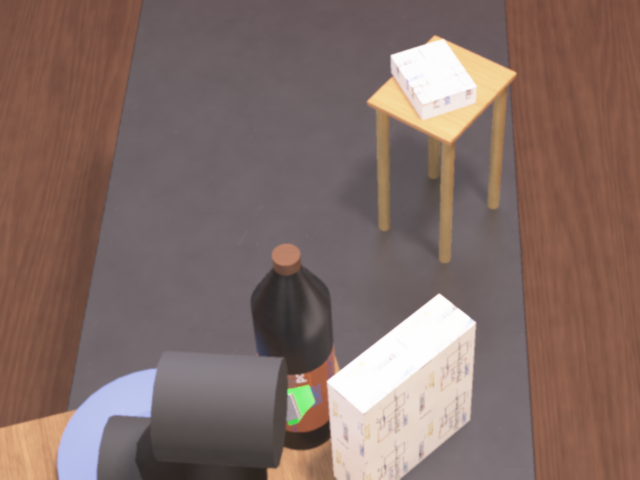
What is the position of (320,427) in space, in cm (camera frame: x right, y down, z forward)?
(0.1, 22.0, 170.6)

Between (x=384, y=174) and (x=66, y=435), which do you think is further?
(x=384, y=174)

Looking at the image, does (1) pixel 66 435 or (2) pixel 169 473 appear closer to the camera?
(2) pixel 169 473

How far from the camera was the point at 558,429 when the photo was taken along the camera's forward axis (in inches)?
111.96

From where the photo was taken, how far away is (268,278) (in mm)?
1550

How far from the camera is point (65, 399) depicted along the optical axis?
294.3cm

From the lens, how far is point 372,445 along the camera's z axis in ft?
5.228

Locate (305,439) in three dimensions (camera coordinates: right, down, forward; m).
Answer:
(-0.017, 0.235, 1.714)

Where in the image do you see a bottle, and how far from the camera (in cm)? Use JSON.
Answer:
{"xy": [297, 338], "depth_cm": 156.3}

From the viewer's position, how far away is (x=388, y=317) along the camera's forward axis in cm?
185.6

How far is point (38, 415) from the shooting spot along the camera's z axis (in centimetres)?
292.1

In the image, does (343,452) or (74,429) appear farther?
(74,429)

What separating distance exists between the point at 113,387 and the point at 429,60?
0.557 m

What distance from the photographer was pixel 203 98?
213.5cm

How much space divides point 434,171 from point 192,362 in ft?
3.190

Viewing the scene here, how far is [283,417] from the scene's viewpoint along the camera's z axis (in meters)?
1.110

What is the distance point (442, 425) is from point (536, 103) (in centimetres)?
185.7

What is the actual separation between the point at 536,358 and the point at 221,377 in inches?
77.40
